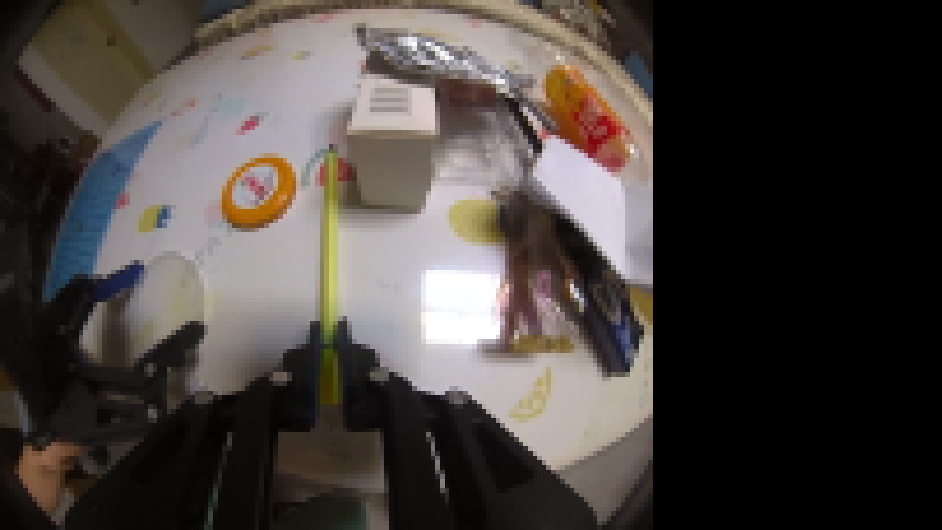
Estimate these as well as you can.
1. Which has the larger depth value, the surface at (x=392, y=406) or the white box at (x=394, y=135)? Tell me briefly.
The more distant is the white box at (x=394, y=135).
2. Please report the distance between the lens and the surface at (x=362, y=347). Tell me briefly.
About 9.7 cm.
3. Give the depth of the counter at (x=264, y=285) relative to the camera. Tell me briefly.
14.9 cm.
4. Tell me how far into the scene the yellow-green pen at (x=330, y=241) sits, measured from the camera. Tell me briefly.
14.1 cm or so.
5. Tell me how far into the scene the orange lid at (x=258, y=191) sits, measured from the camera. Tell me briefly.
Its depth is about 16.0 cm.
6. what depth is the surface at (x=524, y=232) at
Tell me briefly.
I'd estimate 11.9 cm.
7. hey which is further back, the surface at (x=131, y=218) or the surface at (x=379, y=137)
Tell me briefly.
That would be the surface at (x=131, y=218).
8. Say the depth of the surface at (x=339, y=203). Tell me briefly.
15.3 cm, roughly.
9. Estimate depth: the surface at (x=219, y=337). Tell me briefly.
That's 14.5 cm.
